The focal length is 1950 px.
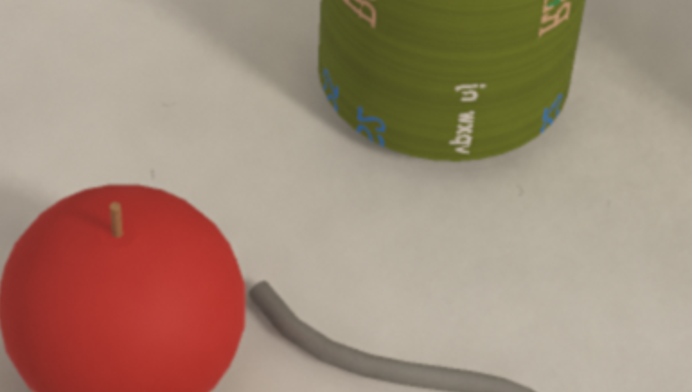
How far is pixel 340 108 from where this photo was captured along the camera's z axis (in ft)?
1.845

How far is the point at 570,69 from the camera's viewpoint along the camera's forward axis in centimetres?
56.0

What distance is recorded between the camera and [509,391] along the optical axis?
0.504 metres

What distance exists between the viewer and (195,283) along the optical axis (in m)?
0.468

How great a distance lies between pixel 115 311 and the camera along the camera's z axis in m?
0.459

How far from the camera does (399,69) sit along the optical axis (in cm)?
53.2
